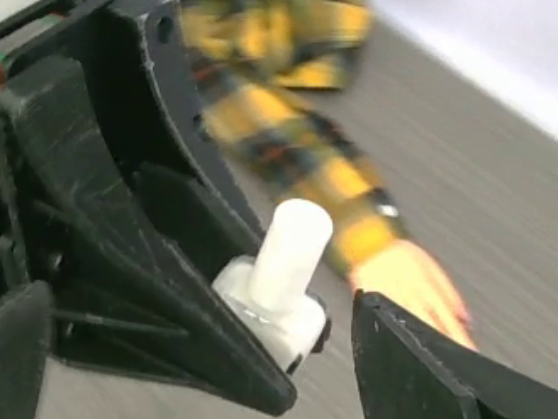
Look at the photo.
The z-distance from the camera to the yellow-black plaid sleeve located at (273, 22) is twenty-nine inches.
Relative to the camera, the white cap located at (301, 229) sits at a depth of seven inches.
